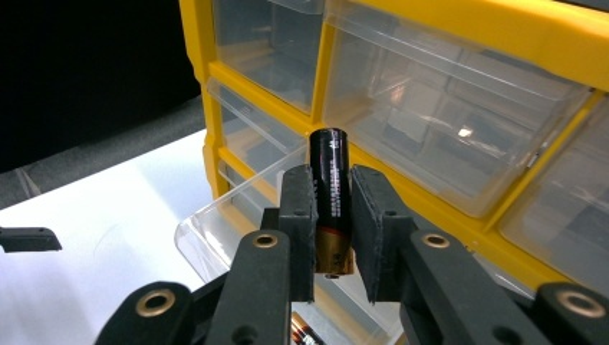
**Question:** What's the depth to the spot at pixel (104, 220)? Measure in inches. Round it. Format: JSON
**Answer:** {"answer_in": 16}

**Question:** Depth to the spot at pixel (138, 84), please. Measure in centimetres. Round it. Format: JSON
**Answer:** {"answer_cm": 128}

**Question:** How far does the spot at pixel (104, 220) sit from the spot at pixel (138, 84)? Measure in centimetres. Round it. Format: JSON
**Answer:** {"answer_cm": 107}

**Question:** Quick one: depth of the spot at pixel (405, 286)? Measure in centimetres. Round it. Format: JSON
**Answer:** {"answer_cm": 7}

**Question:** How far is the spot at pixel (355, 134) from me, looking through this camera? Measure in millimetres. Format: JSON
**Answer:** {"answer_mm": 198}

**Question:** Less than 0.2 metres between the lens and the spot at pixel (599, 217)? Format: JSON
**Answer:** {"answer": true}

